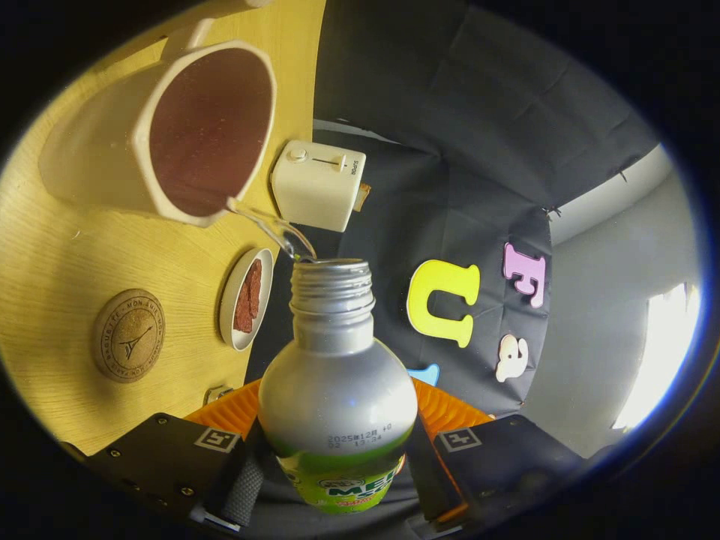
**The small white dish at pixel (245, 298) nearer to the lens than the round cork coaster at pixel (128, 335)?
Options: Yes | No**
No

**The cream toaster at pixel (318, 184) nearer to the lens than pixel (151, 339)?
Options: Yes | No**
No

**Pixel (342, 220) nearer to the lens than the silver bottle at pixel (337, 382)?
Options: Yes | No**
No

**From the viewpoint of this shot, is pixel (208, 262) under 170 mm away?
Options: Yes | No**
No

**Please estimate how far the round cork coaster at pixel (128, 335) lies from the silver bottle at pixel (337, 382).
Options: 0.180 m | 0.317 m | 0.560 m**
0.180 m

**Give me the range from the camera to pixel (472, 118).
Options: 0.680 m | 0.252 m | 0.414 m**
0.680 m

